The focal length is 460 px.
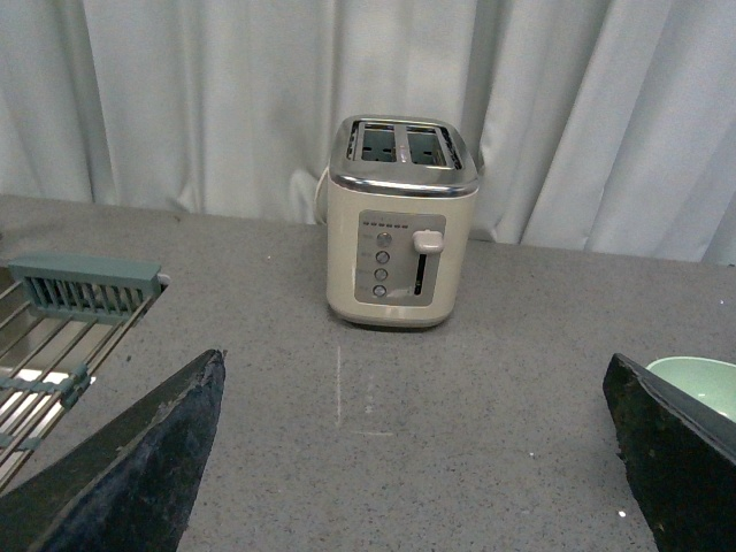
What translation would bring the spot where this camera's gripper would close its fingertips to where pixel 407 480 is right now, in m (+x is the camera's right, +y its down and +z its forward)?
(0.023, 0.143, 0.273)

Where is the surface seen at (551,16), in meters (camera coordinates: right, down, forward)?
(0.222, -0.322, 0.550)

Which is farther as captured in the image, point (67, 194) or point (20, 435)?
point (67, 194)

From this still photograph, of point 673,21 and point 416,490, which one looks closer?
point 416,490

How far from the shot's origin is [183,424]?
0.262ft

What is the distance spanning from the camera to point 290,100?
0.655 meters

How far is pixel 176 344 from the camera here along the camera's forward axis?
1.625ft

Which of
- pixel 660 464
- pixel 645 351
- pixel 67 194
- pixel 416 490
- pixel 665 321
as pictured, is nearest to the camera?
pixel 660 464

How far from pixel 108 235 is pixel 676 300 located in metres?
0.830

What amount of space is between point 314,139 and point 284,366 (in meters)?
0.368

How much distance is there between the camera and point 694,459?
0.243 feet

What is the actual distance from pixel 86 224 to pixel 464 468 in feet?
2.203

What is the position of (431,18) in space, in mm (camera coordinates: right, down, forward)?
(81, -332, 573)

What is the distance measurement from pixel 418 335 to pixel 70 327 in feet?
1.516

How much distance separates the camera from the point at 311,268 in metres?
0.636

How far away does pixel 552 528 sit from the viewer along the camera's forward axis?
1.143 ft

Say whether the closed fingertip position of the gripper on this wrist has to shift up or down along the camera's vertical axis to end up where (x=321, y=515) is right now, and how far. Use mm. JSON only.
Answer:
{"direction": "down", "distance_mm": 158}

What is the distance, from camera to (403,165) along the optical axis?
458 millimetres

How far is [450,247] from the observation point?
0.463m

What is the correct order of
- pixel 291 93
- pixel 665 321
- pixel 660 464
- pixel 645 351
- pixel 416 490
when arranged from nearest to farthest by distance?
1. pixel 660 464
2. pixel 416 490
3. pixel 645 351
4. pixel 665 321
5. pixel 291 93

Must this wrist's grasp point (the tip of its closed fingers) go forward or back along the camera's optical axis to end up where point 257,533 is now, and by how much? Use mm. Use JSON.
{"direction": "forward", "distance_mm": 231}

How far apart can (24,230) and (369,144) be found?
21.63 inches

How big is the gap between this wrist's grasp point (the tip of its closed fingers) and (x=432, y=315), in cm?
41.7

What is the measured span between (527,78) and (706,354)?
40.0cm

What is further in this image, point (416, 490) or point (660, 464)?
point (416, 490)

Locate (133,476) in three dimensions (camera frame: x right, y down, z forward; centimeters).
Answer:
(-3.5, 2.9, 6.7)

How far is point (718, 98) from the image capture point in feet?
1.913
